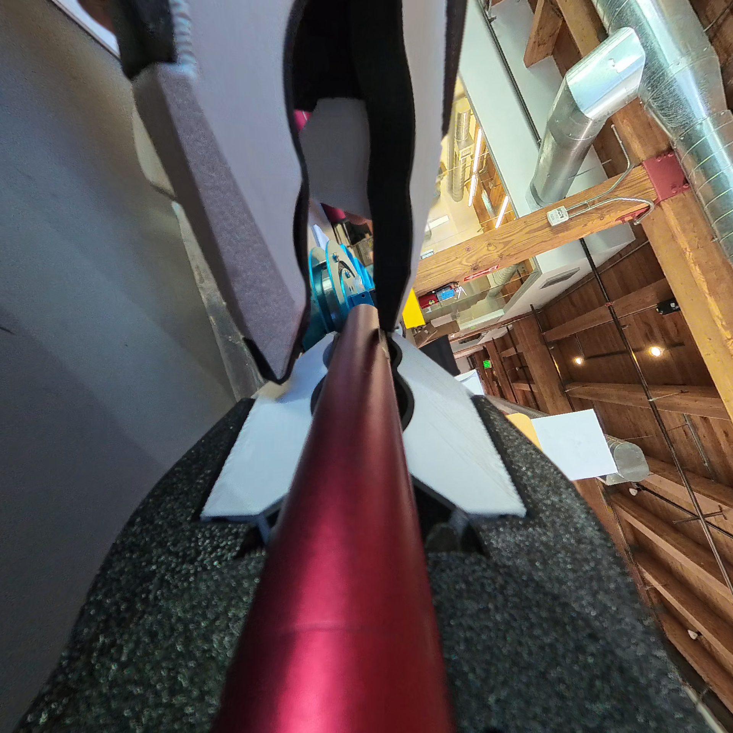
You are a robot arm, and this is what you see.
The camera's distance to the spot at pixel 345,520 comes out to 0.05 metres.
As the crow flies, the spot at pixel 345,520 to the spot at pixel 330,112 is 0.12 metres.
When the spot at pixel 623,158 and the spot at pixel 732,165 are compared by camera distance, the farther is the spot at pixel 623,158.
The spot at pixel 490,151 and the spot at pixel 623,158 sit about 1.53 metres from each other.
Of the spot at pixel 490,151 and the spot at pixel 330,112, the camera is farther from the spot at pixel 490,151.
